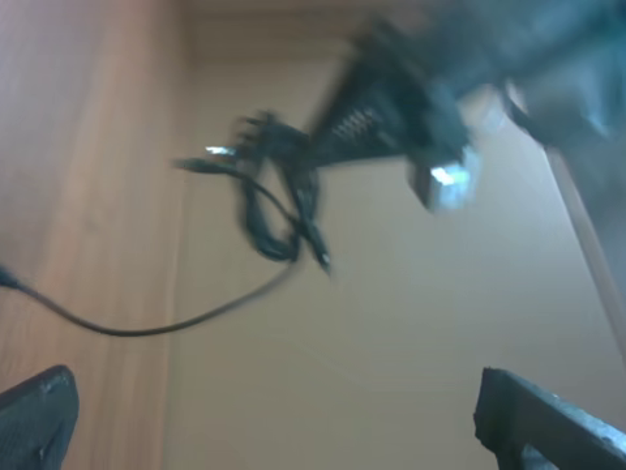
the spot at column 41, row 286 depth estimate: 32.4 cm.
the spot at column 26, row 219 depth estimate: 30.8 cm.
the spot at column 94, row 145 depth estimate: 43.1 cm.
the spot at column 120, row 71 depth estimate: 51.1 cm.
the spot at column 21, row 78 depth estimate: 30.8 cm.
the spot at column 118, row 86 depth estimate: 49.9 cm.
